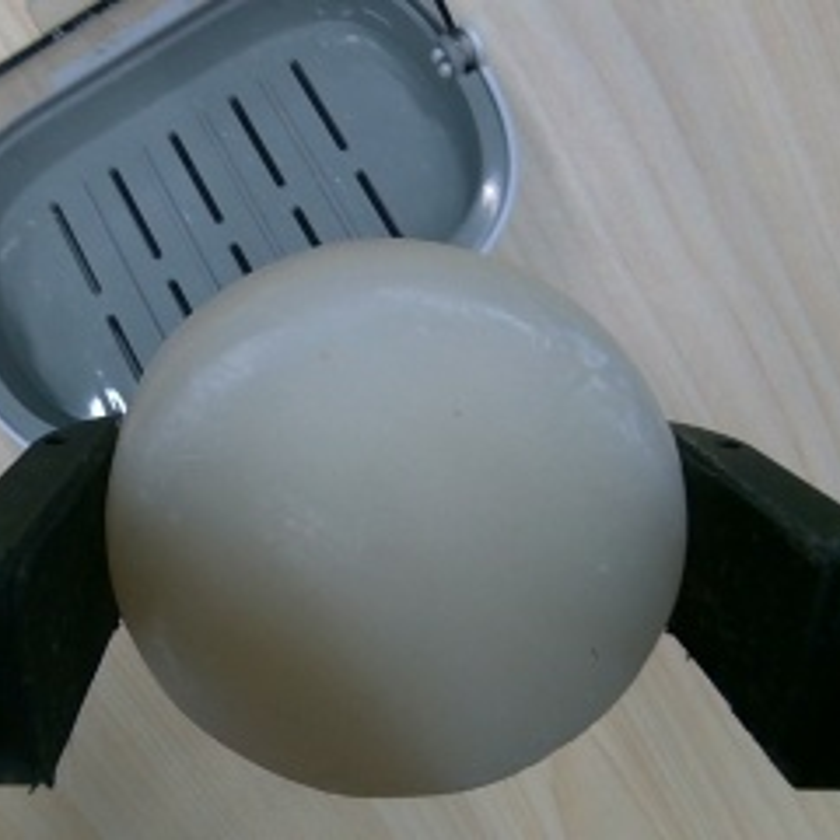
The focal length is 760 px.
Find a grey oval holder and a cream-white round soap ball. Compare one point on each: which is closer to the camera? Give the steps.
Grey oval holder: at (197, 138), depth ≈ 18.0 cm
Cream-white round soap ball: at (397, 488), depth ≈ 7.6 cm
Depths: 7.6 < 18.0
Answer: cream-white round soap ball
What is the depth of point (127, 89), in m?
0.172
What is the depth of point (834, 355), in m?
0.224
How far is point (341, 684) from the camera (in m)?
0.081
